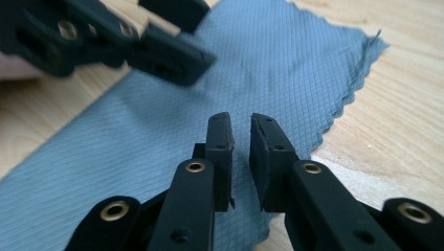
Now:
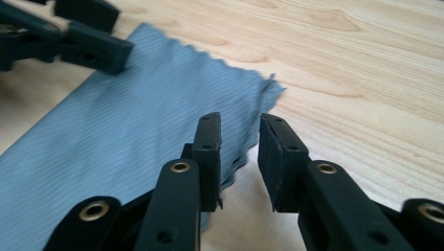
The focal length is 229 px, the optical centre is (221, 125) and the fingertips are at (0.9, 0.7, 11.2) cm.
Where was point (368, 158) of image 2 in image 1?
out of view
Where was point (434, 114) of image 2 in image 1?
out of view
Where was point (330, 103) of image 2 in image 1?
[432, 63]
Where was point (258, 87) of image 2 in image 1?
[362, 43]
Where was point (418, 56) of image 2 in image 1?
out of view
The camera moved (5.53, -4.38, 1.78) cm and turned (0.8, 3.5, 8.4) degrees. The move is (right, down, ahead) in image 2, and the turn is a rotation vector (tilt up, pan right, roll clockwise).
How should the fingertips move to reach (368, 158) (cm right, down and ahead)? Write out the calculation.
Match in image 1: out of view, so can't triangulate
Depth by eye ≈ 12.1 cm
Right of the camera = (x − centre x) × depth ÷ focal length = (368 − 221) × 12.1 ÷ 229 = 7.8 cm
Down from the camera = (y − centre y) × depth ÷ focal length = (158 − 125) × 12.1 ÷ 229 = 1.7 cm
From the fingertips = (right, down, depth) − fingertips = (7.8, 1.7, 12.1) − (0.9, 0.7, 11.2) = (6.9, 1.0, 0.9) cm
Would closing now pinch that exact spot? no
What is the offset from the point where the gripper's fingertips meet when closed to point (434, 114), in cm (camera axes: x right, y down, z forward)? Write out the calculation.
Match in image 1: out of view, so can't triangulate
Depth by eye ≈ 13.1 cm
Right of the camera = (x − centre x) × depth ÷ focal length = (434 − 221) × 13.1 ÷ 229 = 12.2 cm
Down from the camera = (y − centre y) × depth ÷ focal length = (114 − 125) × 13.1 ÷ 229 = -0.6 cm
From the fingertips = (right, down, depth) − fingertips = (12.2, -0.6, 13.1) − (0.9, 0.7, 11.2) = (11.3, -1.3, 1.9) cm
Would closing now pinch that exact spot? no
